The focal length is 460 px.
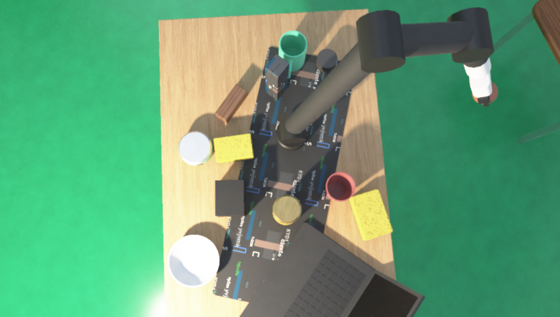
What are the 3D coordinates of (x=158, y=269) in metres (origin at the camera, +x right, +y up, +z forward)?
(-0.478, -0.436, 1.828)

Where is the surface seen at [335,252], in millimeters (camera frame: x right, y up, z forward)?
(138, -232, 1143)

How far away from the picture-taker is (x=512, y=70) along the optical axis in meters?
1.98

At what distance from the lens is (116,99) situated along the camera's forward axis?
6.362 ft

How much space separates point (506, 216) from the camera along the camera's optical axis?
1.88 meters

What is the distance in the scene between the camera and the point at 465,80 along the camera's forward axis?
6.472ft

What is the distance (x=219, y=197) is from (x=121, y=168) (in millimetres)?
931

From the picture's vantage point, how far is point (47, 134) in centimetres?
191.1

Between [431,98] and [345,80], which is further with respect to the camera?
[431,98]

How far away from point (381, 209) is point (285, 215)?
0.828ft

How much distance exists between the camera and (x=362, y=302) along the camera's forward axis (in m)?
1.10

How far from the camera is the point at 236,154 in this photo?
1156 mm

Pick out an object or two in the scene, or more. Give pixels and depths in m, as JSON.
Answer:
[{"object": "sponge", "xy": [370, 214], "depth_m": 1.134}, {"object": "mug", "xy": [293, 47], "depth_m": 1.238}, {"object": "cup", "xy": [340, 187], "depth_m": 1.178}, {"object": "bowl", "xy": [193, 261], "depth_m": 1.145}]

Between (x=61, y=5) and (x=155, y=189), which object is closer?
(x=155, y=189)

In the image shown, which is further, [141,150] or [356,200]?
[141,150]

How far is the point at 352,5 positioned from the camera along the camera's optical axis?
2.02 m

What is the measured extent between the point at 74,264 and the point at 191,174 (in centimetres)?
94.5

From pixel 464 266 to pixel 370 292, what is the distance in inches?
36.15
